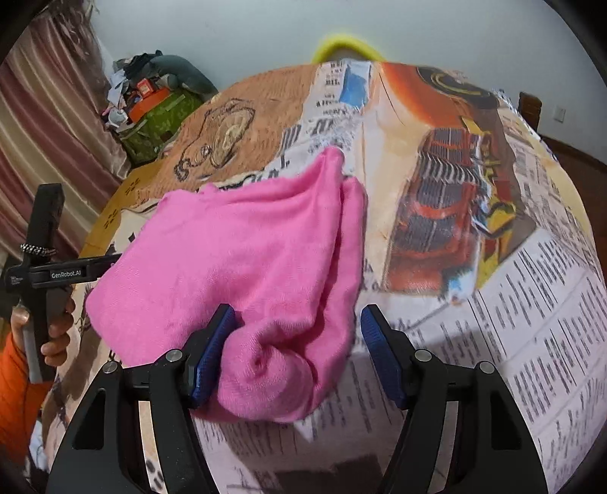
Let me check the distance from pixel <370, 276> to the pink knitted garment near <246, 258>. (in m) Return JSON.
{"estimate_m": 0.069}
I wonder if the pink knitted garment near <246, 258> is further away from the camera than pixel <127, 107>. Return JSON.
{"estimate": false}
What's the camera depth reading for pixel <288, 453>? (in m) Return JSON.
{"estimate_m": 0.081}
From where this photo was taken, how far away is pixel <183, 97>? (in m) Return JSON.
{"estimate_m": 1.141}
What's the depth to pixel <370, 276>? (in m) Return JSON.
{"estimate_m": 0.126}
